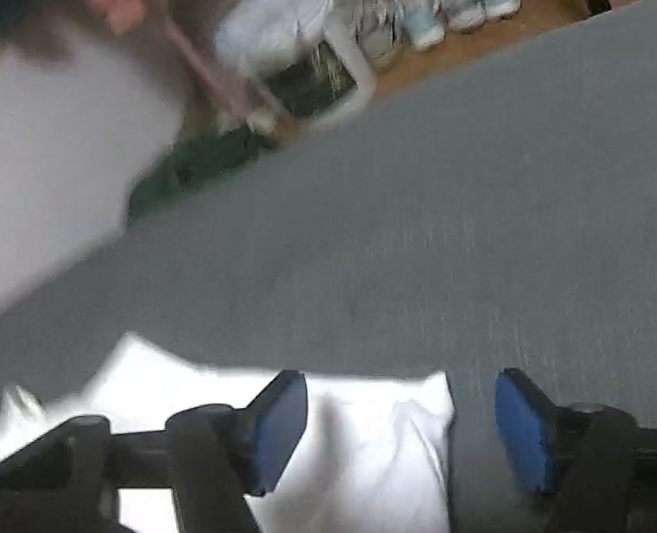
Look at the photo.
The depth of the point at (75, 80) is 115.7 cm.
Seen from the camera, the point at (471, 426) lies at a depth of 14.5 cm.
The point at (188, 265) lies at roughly 26.8 cm from the camera.
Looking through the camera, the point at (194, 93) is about 147.8 cm away.
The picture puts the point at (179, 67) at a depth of 145.6 cm.
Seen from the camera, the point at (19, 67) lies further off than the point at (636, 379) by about 90.0 cm.
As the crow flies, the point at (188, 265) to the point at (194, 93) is 132.5 cm.
